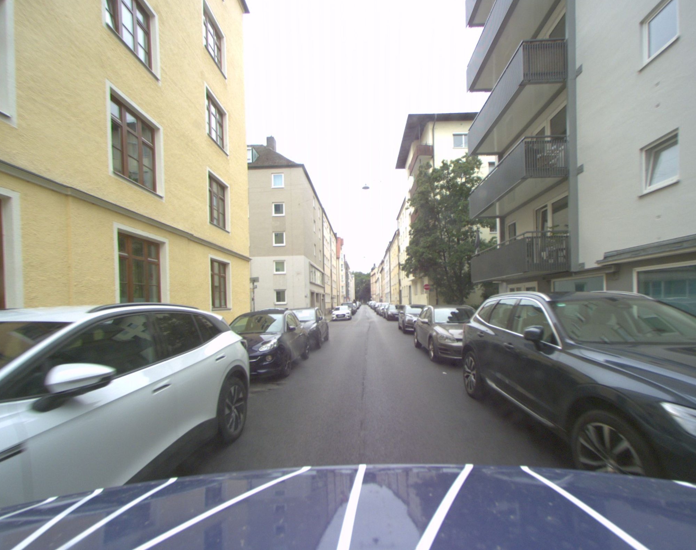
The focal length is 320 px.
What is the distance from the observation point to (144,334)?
8.98ft

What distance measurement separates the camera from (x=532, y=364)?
9.77 feet

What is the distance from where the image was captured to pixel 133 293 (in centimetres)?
848

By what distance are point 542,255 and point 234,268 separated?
12.5 meters

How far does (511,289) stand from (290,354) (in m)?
10.1

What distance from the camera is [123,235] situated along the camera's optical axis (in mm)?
7993

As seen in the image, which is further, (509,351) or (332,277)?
(332,277)

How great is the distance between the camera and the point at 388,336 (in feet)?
50.1

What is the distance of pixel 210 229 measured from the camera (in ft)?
41.0

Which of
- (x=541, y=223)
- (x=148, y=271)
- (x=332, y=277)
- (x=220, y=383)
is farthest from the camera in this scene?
(x=332, y=277)

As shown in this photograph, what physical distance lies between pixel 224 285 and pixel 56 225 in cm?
749

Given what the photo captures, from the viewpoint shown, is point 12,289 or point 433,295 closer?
point 12,289

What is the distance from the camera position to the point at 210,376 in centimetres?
326

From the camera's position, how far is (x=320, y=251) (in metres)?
40.6

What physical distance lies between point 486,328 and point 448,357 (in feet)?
9.14

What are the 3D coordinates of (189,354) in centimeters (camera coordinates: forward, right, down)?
(328, -163, 83)

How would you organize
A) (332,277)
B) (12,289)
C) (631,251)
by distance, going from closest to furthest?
(12,289), (631,251), (332,277)

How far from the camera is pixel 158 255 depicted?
948 cm

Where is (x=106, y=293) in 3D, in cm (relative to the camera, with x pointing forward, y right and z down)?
(735, -538, 45)

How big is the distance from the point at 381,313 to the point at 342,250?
140ft

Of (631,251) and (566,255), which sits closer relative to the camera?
(631,251)

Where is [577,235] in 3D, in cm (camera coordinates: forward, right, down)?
(878, 654, -109)

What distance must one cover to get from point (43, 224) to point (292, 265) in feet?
79.3
